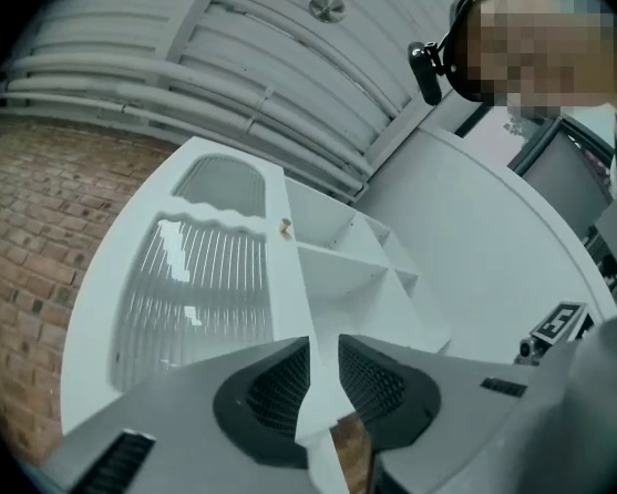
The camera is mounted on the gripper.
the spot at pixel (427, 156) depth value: 105 centimeters
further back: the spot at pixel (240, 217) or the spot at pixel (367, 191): The spot at pixel (367, 191)
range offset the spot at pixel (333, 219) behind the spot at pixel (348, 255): 30 centimeters
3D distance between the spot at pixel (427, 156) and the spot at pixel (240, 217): 147 centimeters
